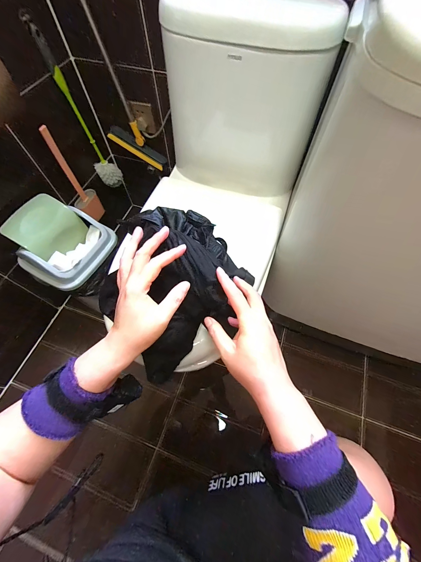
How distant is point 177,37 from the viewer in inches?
18.12

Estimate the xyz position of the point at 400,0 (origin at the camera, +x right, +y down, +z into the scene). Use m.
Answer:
(0.235, -0.347, 0.288)

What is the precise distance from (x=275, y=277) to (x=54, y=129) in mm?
902

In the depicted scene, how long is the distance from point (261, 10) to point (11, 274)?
3.021 feet

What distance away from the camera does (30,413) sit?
269 mm

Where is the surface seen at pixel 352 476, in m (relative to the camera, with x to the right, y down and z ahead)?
(0.134, 0.184, 0.220)

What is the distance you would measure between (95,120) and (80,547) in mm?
1084

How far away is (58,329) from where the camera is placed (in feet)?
3.179

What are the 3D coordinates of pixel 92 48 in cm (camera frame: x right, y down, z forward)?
(-34.8, -68.8, 69.0)

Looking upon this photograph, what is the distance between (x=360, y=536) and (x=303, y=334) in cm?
86.1

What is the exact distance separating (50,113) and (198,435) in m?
1.251

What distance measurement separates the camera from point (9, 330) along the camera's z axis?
80.5 cm

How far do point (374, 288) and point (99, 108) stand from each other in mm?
1148

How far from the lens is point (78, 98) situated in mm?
691

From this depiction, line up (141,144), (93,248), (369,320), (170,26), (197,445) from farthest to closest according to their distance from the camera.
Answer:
(197,445) > (369,320) > (141,144) > (93,248) > (170,26)

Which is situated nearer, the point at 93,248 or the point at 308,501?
the point at 308,501

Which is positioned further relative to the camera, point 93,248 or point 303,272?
point 303,272

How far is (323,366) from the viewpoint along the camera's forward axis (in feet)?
3.067

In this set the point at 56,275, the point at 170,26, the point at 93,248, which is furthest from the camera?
the point at 93,248

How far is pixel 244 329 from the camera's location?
279 mm

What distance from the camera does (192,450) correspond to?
0.994 meters

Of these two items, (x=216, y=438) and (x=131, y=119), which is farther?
(x=216, y=438)

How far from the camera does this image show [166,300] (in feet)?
0.953
